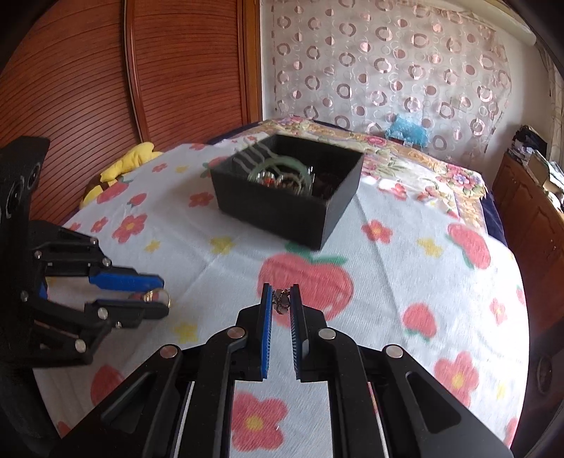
Given the spot at <210, 282> and the spot at <235, 138>, the farther one from the lens is the spot at <235, 138>.
Measured from the camera, the spot at <286, 109> is 199.1 cm away.
The front-to-back separation from the spot at <111, 272> back to the spot at <363, 95> is 141.0 cm.
The z-distance from the camera to the spot at <385, 176> is 86.2 cm.
The actual distance between the spot at <235, 138> and the spot at <111, 272> is close to 102.8 cm.
The range from the camera to the spot at <365, 258> is 19.2 cm.
The spot at <365, 258> and the spot at <210, 282> sit about 14.1 cm from each other.
